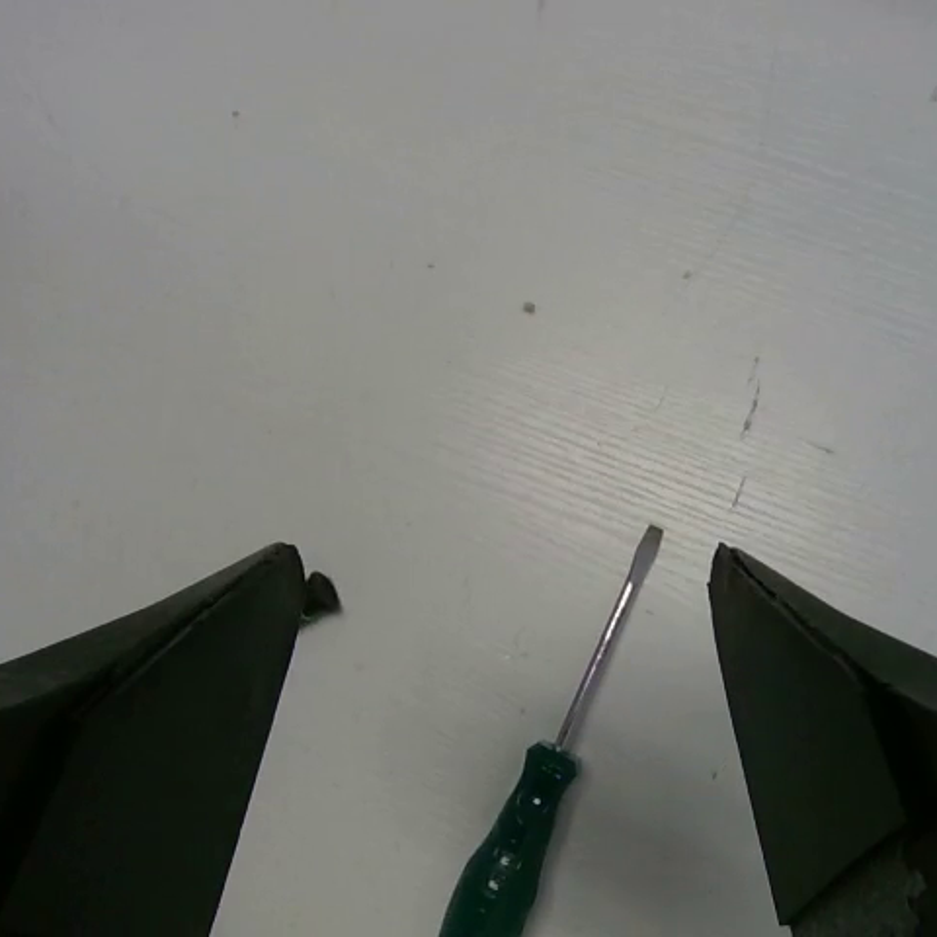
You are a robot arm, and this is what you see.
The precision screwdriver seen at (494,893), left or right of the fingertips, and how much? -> Left: 0.010 metres
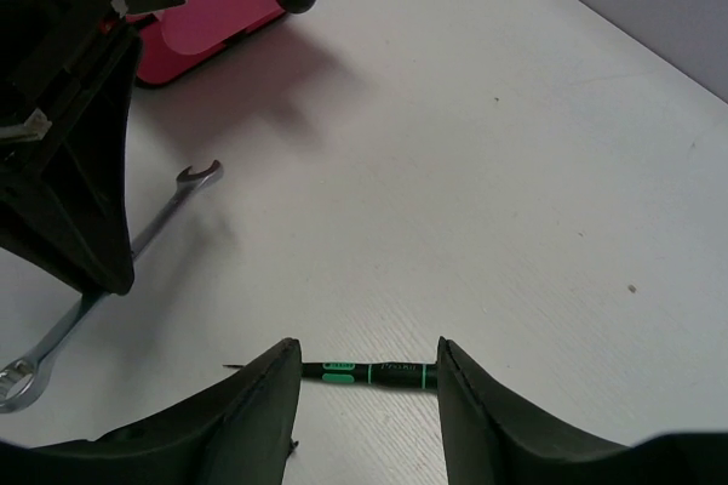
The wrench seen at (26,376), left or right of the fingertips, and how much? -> Left: 0.151 metres
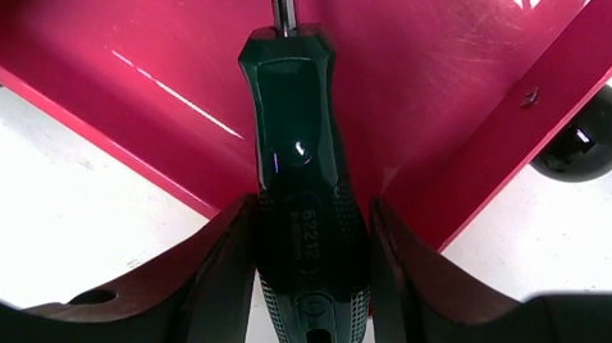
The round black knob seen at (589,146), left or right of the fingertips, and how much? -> Right: 0.080 metres
